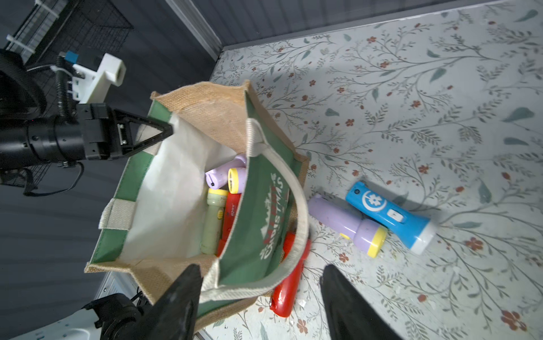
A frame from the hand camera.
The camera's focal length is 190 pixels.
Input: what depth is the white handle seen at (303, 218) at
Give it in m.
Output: roughly 0.249m
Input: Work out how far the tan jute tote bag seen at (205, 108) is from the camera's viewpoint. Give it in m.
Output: roughly 0.281m
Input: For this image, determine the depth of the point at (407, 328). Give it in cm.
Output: roughly 25.1cm
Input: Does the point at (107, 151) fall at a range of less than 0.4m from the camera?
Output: yes
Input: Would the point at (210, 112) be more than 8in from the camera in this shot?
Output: yes
